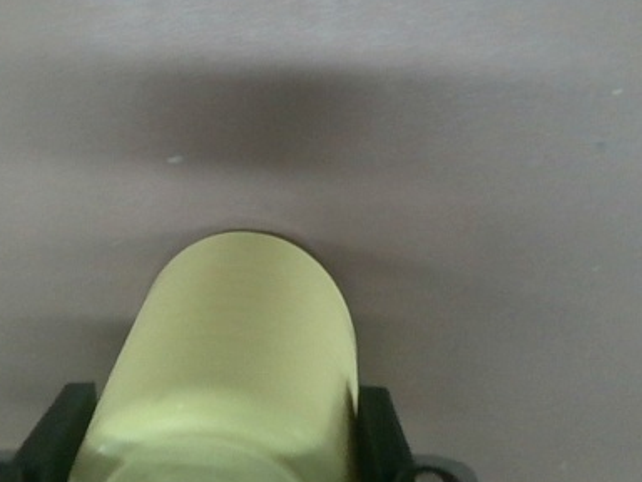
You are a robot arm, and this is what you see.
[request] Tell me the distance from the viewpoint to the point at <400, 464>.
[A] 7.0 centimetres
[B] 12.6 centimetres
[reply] [B] 12.6 centimetres
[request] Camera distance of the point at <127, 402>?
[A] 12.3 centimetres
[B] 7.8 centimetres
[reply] [A] 12.3 centimetres
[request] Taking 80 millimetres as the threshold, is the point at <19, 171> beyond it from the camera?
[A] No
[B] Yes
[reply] [B] Yes
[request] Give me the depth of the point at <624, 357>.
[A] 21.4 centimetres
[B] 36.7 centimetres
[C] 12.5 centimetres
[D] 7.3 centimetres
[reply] [A] 21.4 centimetres
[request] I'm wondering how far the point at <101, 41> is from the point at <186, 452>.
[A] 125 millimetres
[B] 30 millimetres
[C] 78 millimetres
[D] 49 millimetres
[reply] [A] 125 millimetres
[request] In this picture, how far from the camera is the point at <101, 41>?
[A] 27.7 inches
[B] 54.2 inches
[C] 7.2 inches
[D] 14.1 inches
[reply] [C] 7.2 inches
